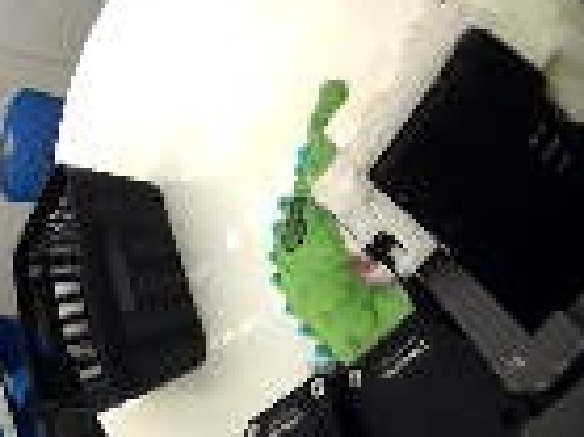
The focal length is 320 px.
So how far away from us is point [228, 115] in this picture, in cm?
about 34.5 centimeters
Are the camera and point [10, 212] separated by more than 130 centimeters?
yes
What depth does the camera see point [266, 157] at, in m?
about 0.318 meters
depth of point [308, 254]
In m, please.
about 0.214 meters
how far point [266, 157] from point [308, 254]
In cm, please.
about 13.9 centimeters
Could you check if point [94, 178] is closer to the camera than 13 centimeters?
no
